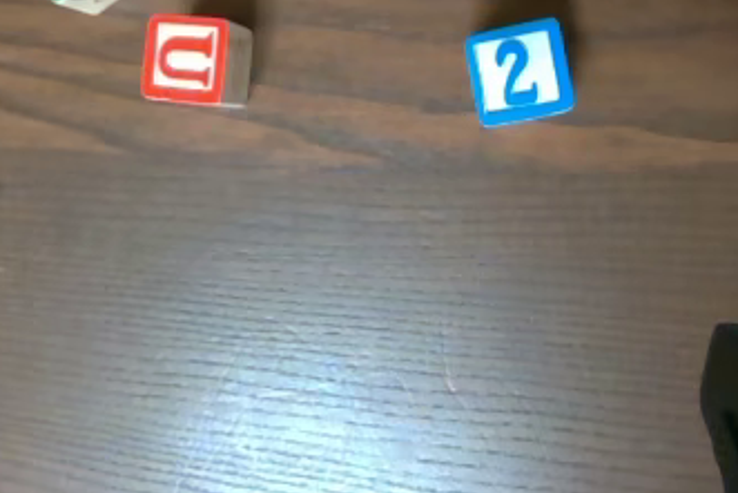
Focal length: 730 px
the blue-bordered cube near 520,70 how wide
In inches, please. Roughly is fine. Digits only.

1

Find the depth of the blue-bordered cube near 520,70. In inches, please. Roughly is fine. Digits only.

9

